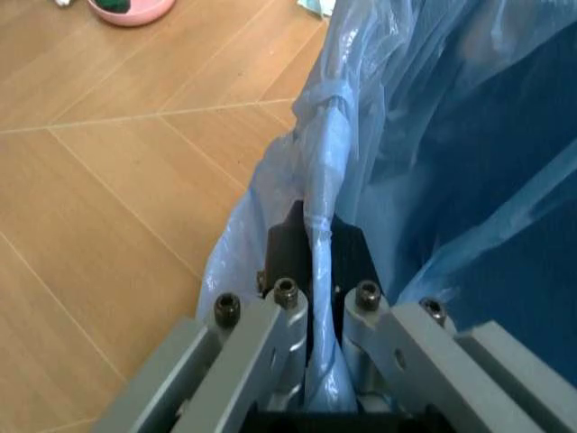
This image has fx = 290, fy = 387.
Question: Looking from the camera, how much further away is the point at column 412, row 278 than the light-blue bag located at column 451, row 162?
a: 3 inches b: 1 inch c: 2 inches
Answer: c

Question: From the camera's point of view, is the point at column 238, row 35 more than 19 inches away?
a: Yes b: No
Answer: a

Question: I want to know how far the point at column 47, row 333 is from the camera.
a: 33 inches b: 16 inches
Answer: b

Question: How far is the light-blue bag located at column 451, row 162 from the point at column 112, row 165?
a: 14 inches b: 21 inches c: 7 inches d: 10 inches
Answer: b

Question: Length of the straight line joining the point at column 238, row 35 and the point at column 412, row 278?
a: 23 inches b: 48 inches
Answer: a

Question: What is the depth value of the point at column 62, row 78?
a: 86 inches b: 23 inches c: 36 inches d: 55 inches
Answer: b

